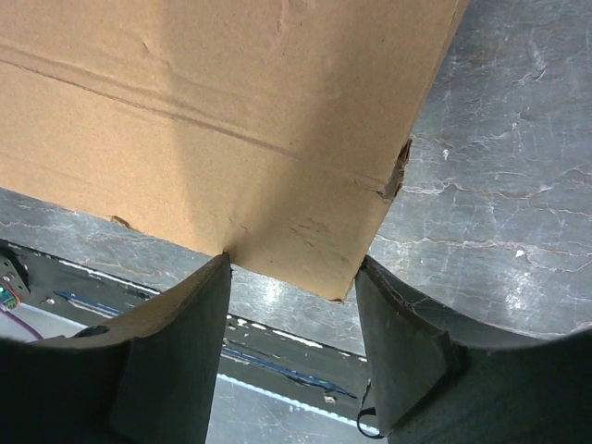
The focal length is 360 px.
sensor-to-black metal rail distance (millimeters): 354
